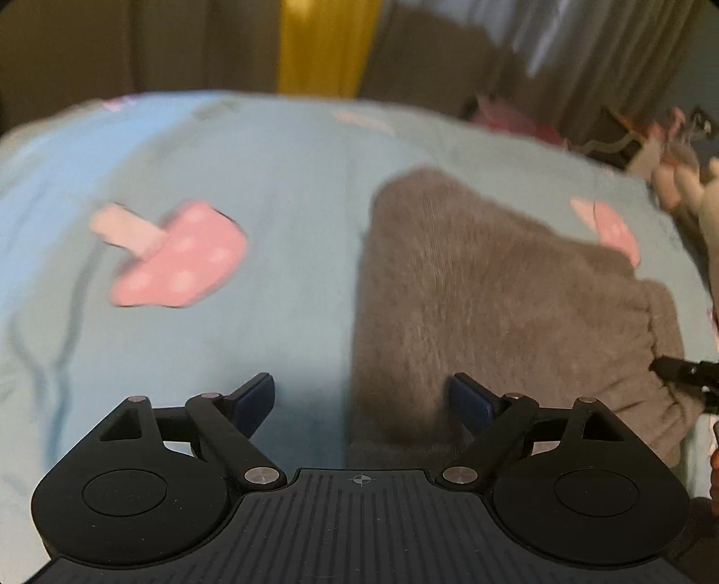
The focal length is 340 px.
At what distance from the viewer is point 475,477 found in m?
0.060

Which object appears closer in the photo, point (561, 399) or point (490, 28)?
point (561, 399)

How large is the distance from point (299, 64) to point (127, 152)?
0.826 m

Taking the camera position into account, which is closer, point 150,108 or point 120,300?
point 120,300

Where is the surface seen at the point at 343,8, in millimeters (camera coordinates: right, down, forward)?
(-58, -825, 700)

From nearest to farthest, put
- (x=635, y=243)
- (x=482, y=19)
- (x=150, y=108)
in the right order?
1. (x=150, y=108)
2. (x=635, y=243)
3. (x=482, y=19)

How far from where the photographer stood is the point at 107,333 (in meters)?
0.179

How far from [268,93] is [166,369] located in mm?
1037

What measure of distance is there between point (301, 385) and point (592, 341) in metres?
0.198

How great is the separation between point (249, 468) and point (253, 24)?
1.093 m

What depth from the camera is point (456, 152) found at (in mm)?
384

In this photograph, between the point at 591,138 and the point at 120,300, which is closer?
the point at 120,300

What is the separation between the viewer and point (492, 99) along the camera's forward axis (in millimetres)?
994

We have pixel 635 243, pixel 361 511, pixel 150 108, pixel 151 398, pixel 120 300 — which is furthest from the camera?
pixel 635 243

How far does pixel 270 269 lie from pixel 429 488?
0.644 feet

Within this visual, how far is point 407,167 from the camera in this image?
0.328m

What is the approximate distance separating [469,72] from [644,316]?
1.087m

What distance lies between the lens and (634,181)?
54.9 centimetres

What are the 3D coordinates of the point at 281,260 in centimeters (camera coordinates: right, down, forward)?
(-5.9, -2.6, 23.4)

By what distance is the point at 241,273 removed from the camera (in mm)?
221

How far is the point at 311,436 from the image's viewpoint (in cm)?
17.7

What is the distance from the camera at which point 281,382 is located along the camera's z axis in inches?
7.49

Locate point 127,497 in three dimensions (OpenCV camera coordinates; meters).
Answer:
(-0.046, 0.039, 0.044)
